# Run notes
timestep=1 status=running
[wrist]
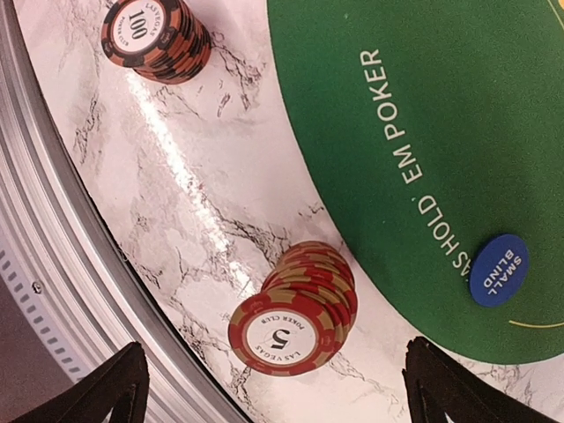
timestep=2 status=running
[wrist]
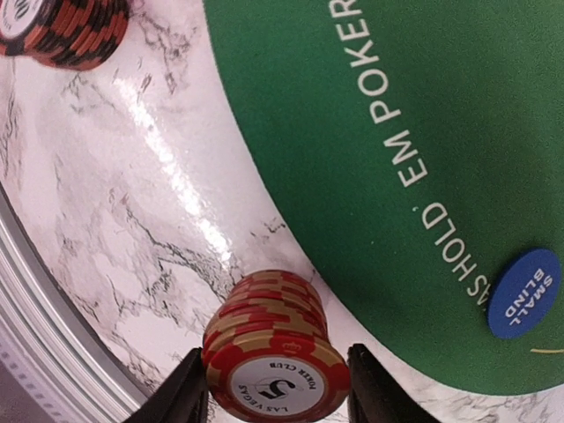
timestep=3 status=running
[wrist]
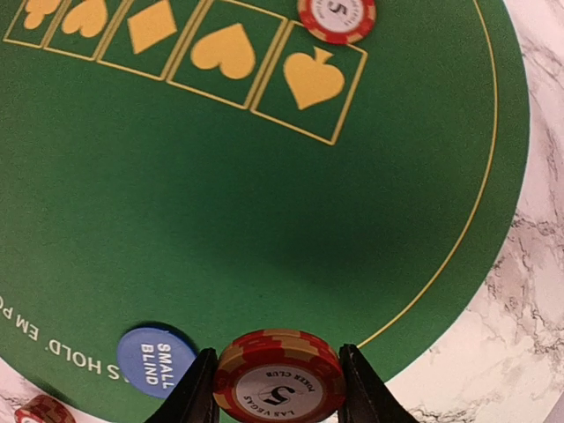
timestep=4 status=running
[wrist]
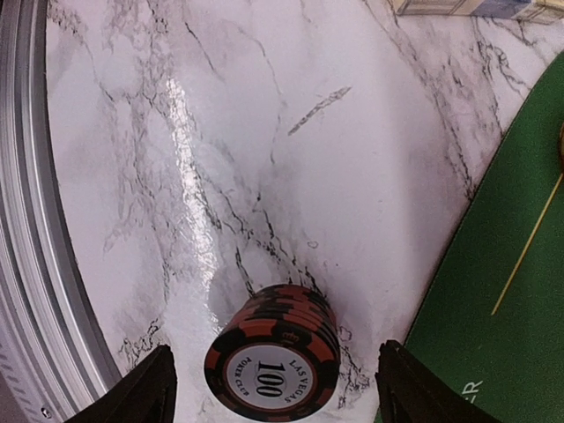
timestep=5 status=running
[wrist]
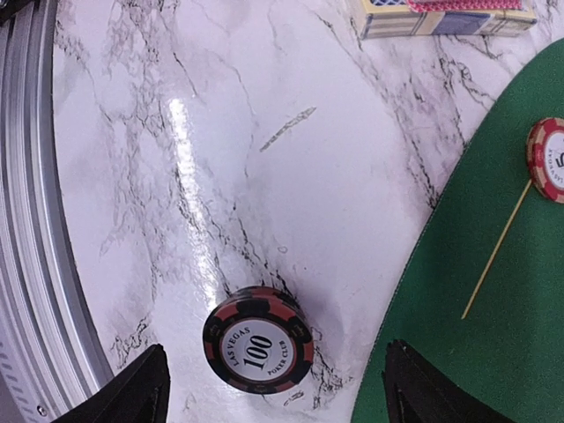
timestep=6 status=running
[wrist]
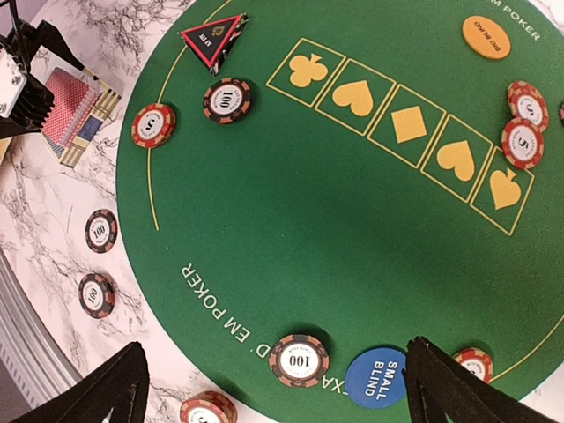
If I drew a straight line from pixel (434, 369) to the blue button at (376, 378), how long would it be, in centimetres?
13.2
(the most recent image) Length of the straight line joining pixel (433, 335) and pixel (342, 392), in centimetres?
7.6
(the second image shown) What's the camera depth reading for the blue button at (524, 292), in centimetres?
10.4
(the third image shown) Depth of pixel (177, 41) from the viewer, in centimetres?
13.4
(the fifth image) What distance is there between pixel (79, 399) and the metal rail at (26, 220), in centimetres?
12.0
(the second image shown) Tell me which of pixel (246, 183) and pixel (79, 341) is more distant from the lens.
pixel (79, 341)
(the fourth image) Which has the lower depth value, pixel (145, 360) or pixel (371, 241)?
pixel (145, 360)
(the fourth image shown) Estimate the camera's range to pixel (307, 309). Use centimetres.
8.9
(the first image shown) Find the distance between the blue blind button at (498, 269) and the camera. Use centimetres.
14.8
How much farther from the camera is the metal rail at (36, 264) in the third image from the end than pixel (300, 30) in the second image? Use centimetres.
3.7
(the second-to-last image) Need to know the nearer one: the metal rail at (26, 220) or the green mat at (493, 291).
green mat
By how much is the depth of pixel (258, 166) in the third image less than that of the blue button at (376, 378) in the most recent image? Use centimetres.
4.0
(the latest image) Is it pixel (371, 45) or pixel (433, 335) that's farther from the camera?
pixel (371, 45)
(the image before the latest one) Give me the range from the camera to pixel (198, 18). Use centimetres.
12.0
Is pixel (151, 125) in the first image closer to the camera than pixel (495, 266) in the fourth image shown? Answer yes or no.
No.
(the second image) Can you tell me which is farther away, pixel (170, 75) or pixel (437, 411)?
pixel (437, 411)
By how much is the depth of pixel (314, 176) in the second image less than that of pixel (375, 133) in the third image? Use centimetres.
4.2
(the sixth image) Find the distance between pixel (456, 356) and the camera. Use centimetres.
17.2
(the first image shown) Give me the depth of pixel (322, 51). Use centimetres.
13.6
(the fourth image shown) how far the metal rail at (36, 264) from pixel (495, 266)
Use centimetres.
22.2
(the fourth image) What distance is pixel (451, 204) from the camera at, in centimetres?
10.3
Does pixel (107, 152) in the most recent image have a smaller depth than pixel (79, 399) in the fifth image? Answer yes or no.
No.
